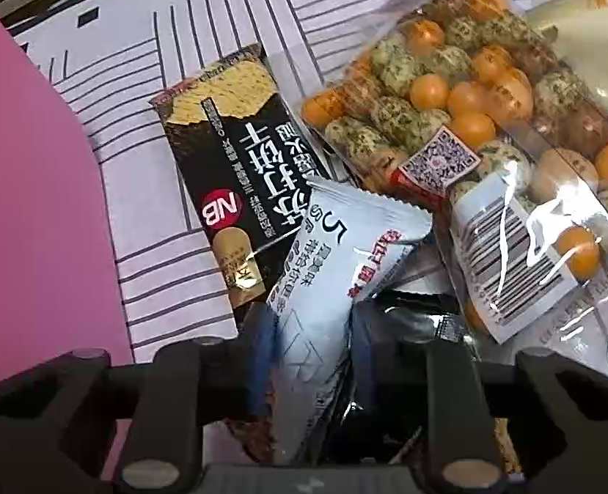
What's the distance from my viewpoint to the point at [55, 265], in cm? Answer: around 17.3 cm
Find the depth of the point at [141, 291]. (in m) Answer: around 0.220 m
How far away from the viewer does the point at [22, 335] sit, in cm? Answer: around 13.8 cm
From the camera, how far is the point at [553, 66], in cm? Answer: around 16.3 cm
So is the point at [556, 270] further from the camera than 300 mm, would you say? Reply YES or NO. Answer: NO
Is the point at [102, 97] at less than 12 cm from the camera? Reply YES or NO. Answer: NO
